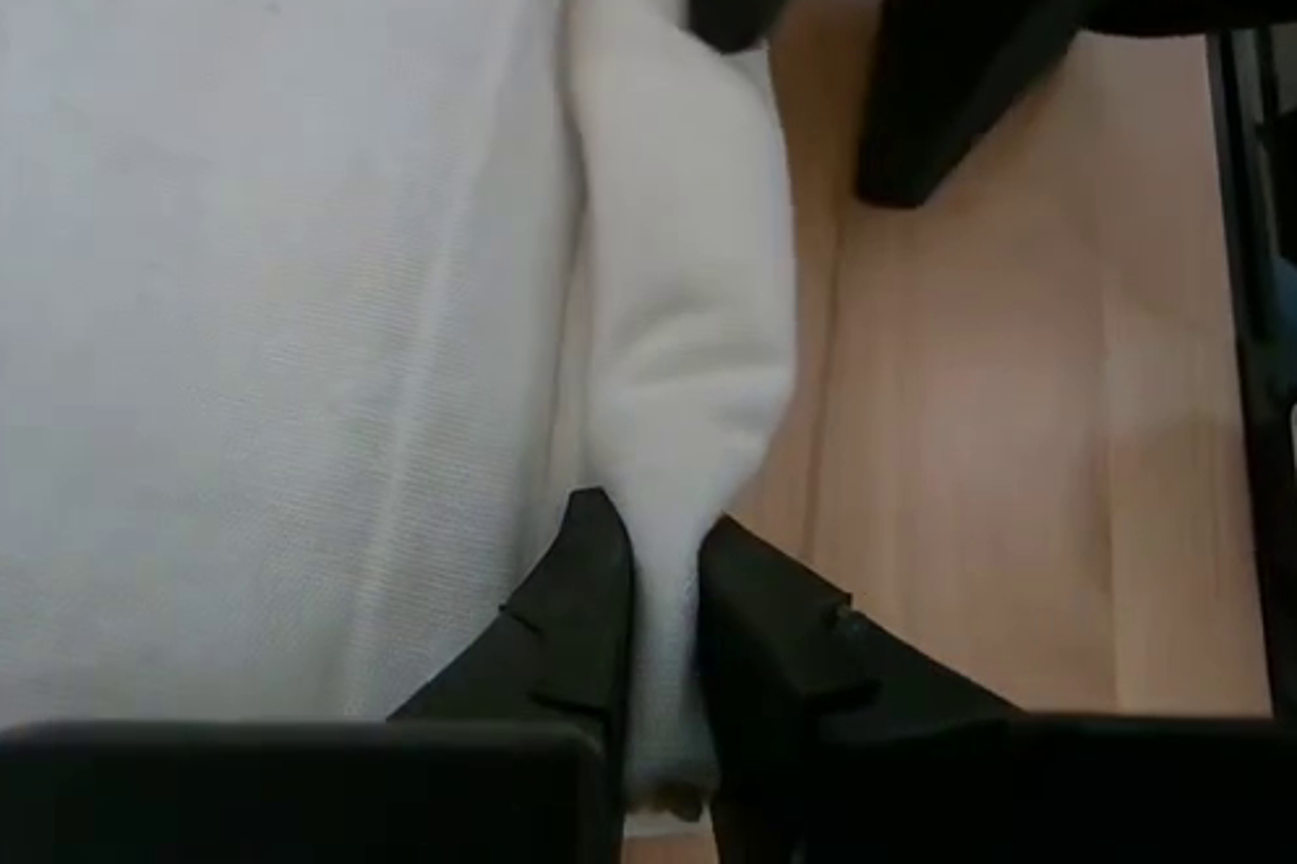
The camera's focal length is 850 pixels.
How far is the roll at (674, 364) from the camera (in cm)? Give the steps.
True span: about 2.4 cm
Opposite edges: (587, 367), (793, 360)
Span in the image = sqrt((793 - 587)^2 + (367 - 360)^2) = 206 px
Distance from the camera = focal length * true span / span in the image = 850 * 2.4 / 206 = 9.9 cm
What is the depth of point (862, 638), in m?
0.068
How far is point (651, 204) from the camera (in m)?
0.103
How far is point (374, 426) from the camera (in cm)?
10.7
